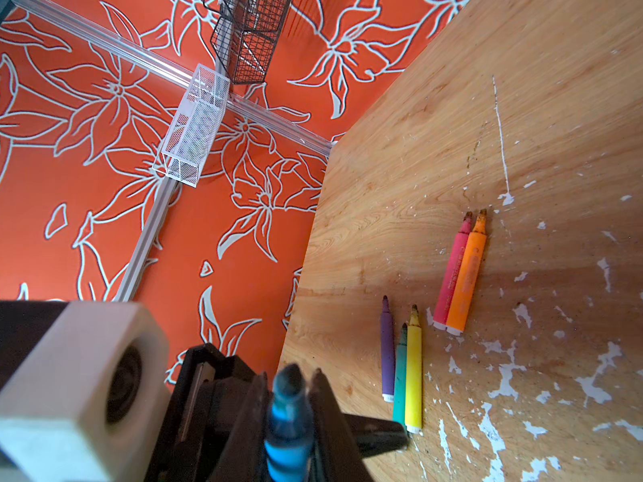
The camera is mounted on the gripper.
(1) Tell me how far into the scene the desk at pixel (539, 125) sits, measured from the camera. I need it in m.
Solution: 0.287 metres
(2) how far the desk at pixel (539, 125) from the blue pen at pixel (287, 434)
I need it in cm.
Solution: 34.4 centimetres
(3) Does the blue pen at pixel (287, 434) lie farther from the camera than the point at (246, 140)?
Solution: no
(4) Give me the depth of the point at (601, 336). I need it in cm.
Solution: 20.3 centimetres
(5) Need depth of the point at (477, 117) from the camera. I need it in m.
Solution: 0.363 metres
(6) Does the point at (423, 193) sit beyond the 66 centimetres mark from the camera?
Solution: no
